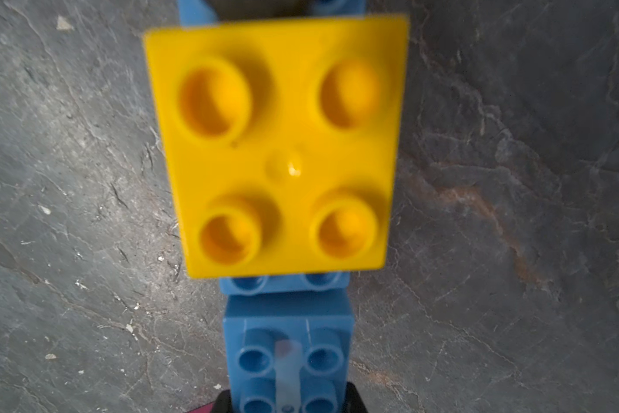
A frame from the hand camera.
range to the yellow brick at column 279, row 96 ... 39 mm.
the yellow brick at column 279, row 96 est. width ... 33 mm.
